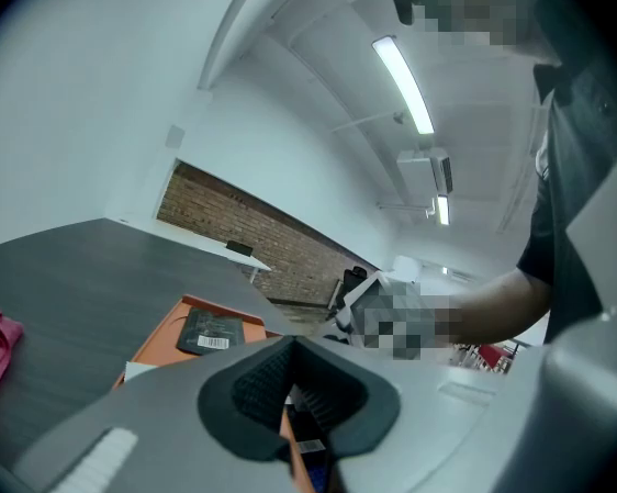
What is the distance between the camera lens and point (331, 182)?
2.454m

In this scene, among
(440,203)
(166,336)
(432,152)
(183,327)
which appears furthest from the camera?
(440,203)

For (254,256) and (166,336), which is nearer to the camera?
(166,336)

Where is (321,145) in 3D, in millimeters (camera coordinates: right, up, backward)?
(200, 1442, -2187)

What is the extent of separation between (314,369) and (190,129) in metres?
1.958

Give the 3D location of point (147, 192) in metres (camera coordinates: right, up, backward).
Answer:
(-1.326, 0.478, -0.993)

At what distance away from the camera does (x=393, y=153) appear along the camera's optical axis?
95.15 inches

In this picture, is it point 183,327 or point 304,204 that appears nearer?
point 183,327

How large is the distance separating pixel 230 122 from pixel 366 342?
2045mm

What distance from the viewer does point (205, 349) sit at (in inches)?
5.34

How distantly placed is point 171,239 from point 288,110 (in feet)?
6.599

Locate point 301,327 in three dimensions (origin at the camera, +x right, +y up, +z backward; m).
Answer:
(-0.079, -1.039, -1.974)

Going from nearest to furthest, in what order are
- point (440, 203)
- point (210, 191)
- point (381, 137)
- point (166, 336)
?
point (166, 336), point (210, 191), point (381, 137), point (440, 203)

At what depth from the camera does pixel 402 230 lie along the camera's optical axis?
4.469 m

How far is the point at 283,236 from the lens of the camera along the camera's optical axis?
7.382 ft

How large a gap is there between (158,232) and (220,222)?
3.006 ft

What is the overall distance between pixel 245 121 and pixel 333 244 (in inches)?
88.59

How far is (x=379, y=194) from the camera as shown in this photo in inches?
134.86

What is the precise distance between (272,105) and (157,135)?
4.506 ft

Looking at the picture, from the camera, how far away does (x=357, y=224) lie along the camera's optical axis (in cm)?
310.0

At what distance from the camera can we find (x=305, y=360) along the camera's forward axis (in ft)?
0.285

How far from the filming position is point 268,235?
82.43 inches

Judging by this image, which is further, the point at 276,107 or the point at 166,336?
the point at 276,107
